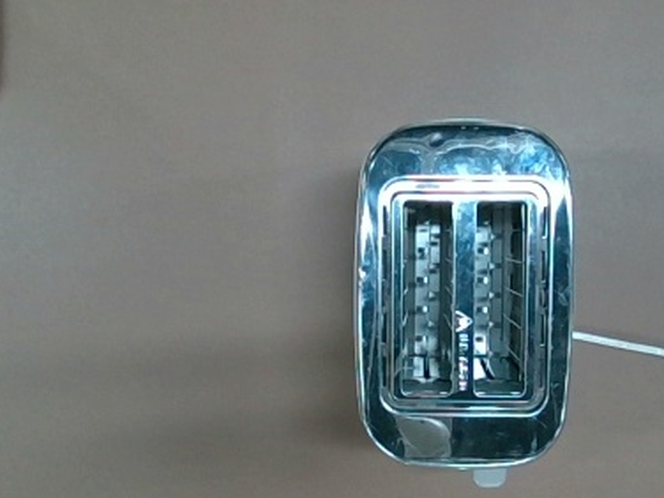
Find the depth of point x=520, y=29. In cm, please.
64.5

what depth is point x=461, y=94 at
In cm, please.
65.3

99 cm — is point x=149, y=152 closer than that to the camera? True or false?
True

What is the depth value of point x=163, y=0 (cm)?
68.9

